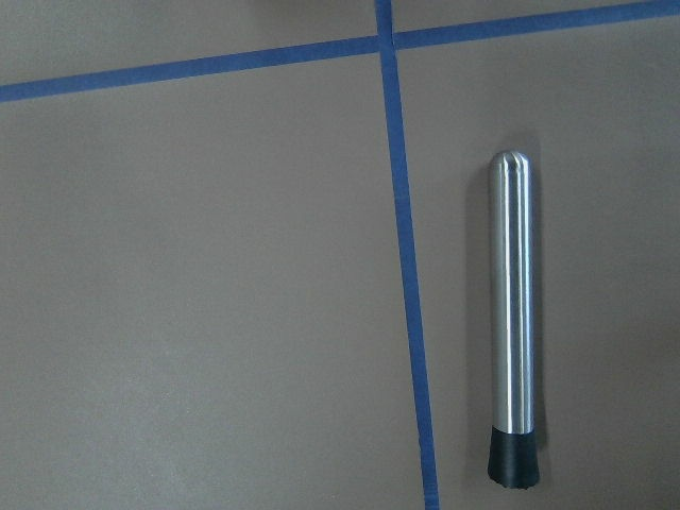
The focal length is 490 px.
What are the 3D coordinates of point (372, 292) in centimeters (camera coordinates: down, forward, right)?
(2.3, 31.9, 2.1)

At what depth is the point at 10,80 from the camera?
30.6cm

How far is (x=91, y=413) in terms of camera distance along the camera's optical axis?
0.339m

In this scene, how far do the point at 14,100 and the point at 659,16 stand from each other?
39.5 cm

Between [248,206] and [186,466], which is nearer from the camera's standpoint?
[248,206]

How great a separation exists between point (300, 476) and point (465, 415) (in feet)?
0.396

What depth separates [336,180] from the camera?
1.015ft

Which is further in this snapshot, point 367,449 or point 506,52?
point 367,449

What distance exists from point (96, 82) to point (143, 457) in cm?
25.0

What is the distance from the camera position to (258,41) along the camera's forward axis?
29.8 cm

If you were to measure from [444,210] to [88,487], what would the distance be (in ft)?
1.022

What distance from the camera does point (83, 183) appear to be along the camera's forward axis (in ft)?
1.032

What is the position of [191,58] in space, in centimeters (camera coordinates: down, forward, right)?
(-12.1, 30.1, -9.1)

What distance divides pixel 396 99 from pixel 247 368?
0.198 meters

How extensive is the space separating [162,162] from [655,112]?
0.996 ft

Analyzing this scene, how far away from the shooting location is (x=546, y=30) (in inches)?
11.50

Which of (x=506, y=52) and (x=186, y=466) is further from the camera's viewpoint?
(x=186, y=466)

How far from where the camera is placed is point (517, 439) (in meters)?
0.311

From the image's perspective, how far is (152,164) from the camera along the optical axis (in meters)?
0.311

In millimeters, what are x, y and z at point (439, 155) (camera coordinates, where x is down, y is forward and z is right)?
(-63, 305, 61)

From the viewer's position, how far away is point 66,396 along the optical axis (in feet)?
1.106
